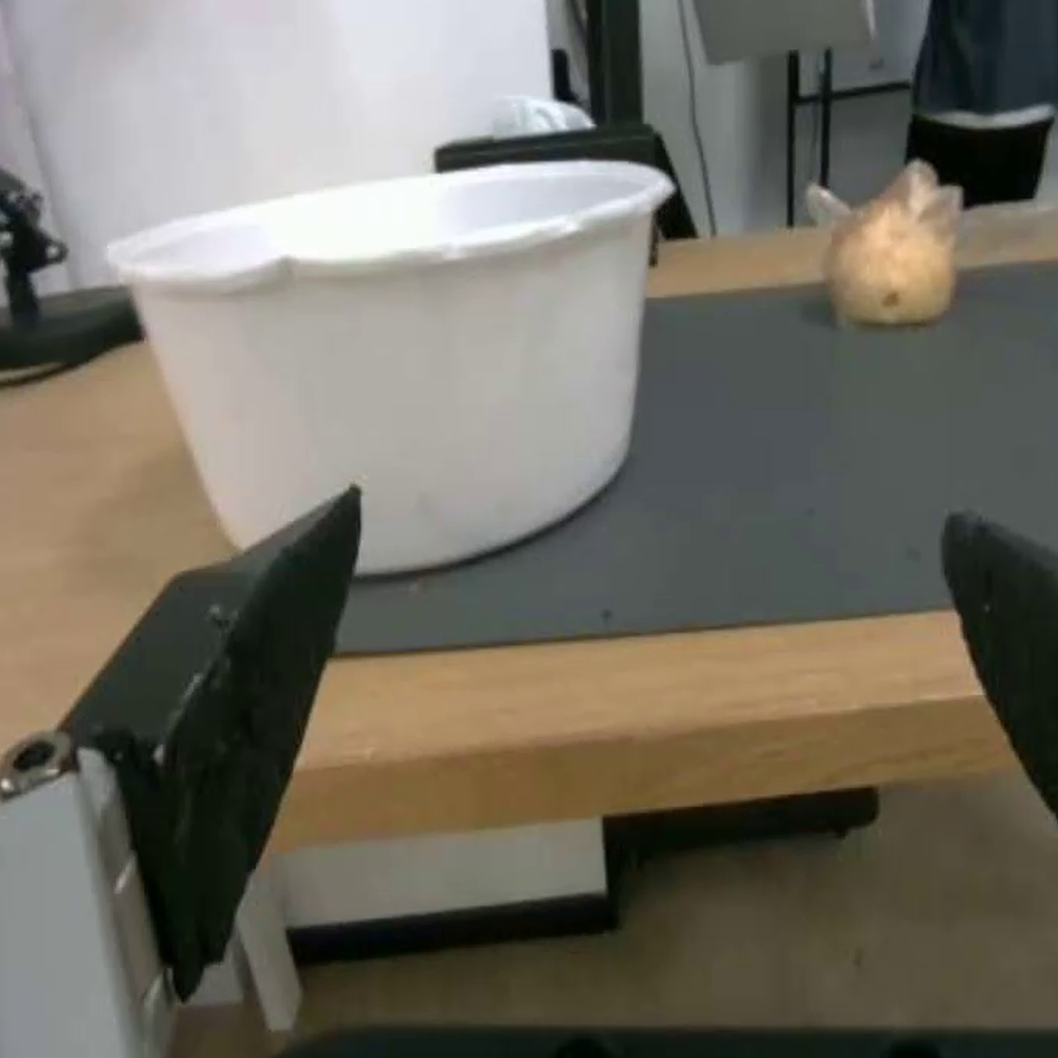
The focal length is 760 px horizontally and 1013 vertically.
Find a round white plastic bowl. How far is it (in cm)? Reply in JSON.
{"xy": [418, 342], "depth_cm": 24.6}
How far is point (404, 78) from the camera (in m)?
0.777
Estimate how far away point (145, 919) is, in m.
0.077
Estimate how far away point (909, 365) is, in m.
0.428
